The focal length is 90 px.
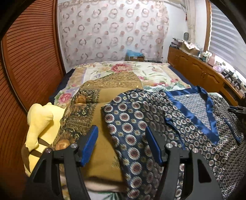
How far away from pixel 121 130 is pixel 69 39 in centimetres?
209.0

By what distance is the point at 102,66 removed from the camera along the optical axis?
1.133 metres

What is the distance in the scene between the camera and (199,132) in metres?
0.177

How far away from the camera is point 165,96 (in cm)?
24.5

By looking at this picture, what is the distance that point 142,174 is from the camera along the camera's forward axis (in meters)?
0.088

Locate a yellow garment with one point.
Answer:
(40,123)

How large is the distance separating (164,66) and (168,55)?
1.002 metres

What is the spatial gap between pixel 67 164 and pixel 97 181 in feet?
0.230

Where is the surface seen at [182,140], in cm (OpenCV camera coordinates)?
(13.5, 8.5, 16.6)

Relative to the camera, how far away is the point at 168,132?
0.180 metres

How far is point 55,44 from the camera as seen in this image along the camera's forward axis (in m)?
0.696

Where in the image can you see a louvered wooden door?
(31,61)

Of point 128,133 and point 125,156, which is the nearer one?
point 125,156

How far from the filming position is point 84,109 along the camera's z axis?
17.3 centimetres

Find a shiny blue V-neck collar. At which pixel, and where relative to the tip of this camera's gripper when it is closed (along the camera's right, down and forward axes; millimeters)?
[192, 108], offset (228, -16, 114)

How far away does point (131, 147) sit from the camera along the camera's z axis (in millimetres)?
108

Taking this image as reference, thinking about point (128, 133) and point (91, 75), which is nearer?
point (128, 133)

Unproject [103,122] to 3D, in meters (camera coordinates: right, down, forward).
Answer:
(-0.030, 0.033, 0.147)

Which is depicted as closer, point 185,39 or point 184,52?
point 184,52

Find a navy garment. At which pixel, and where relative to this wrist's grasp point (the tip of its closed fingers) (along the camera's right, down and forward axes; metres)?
(192, 123), offset (0.190, 0.023, 0.069)

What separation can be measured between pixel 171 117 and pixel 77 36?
2045 millimetres
